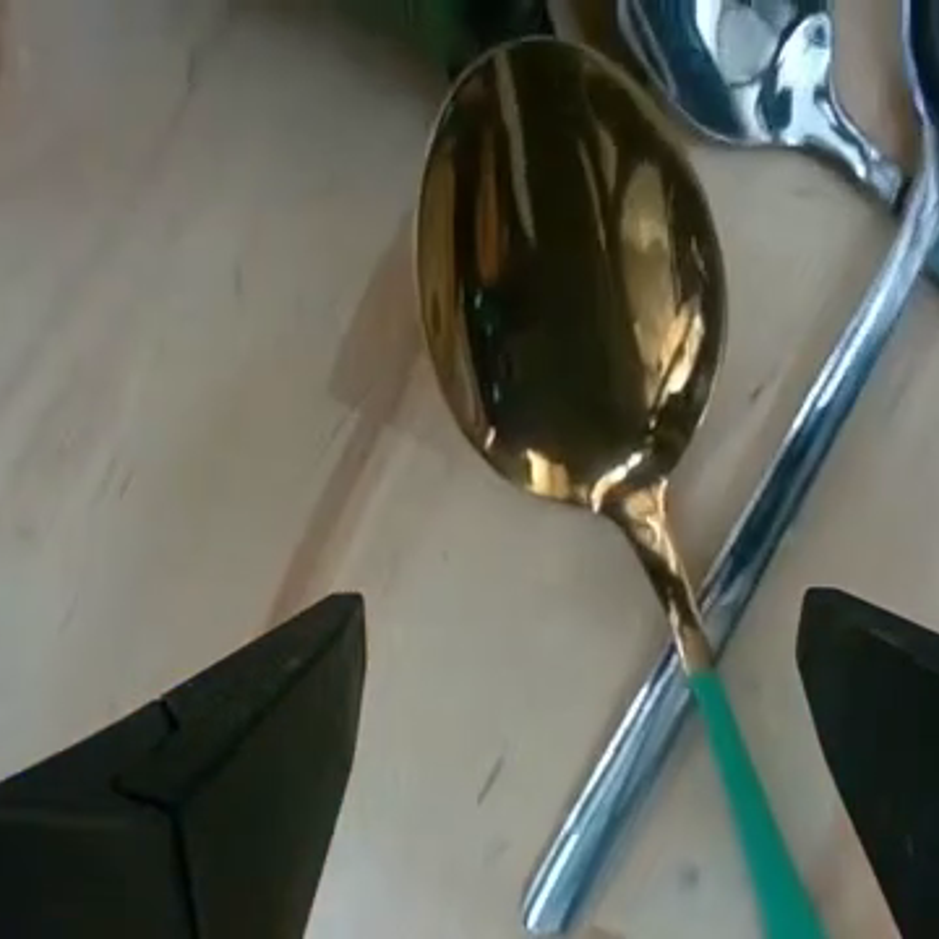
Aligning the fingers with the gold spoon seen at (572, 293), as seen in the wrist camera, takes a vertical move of 0.041 metres up.
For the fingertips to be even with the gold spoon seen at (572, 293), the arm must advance 0.011 metres.
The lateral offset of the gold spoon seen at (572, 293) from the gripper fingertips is 0.002 metres left.
